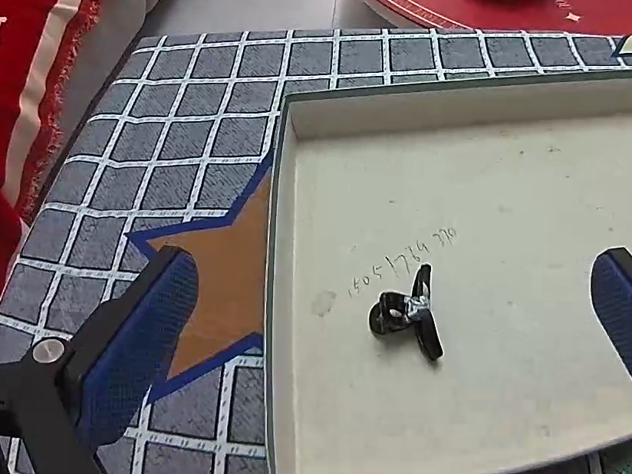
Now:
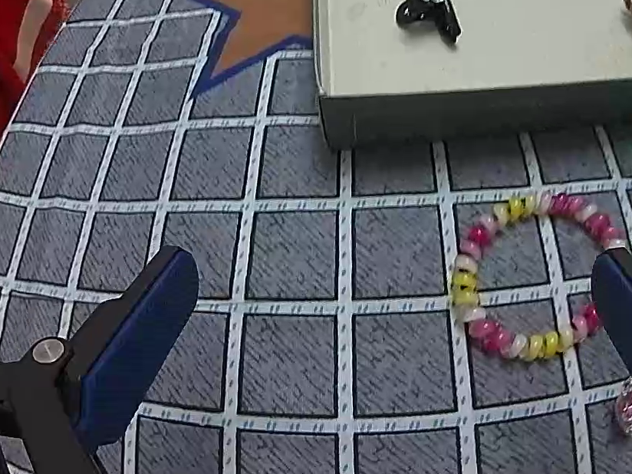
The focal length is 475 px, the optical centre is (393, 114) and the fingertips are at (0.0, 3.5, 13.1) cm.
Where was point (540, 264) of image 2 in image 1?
out of view
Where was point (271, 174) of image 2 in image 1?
out of view
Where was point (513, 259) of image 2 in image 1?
out of view
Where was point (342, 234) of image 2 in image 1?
out of view
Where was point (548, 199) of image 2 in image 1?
out of view
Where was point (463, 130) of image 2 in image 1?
out of view
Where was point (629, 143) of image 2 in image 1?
[624, 467]
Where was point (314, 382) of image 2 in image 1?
out of view
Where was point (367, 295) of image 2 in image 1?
out of view
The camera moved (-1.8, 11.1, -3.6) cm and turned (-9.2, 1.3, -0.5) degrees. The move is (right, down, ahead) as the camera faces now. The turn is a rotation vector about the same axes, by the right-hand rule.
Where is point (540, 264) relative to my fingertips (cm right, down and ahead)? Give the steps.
Same point in image 1: out of view, so can't triangulate
Depth ~ 16.8 cm
Right of the camera ~ 5.6 cm
Down from the camera ~ 5.7 cm
Offset = (right, down, depth) - fingertips = (5.6, 5.7, 16.8) - (0.0, 3.5, 13.1) = (5.6, 2.2, 3.7) cm
Is that point where the fingertips would close? no
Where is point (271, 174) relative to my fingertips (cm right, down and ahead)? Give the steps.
Same point in image 1: out of view, so can't triangulate
Depth ~ 19.3 cm
Right of the camera ~ -5.1 cm
Down from the camera ~ 2.5 cm
Offset = (right, down, depth) - fingertips = (-5.1, 2.5, 19.3) - (0.0, 3.5, 13.1) = (-5.1, -1.0, 6.2) cm
Is that point where the fingertips would close? no
